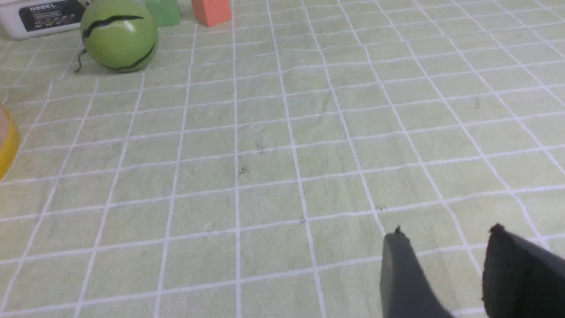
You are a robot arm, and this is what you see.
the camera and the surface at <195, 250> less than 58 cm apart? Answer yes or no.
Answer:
yes
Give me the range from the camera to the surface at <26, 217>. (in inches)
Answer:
It's roughly 12.0 in from the lens.
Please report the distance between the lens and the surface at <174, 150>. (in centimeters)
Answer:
Its depth is about 35.0 cm.
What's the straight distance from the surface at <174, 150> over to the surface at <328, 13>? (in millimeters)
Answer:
Looks like 302 mm.
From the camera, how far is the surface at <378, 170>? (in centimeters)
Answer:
Roughly 31.5 cm from the viewpoint.
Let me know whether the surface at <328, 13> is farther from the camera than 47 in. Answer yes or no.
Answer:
no
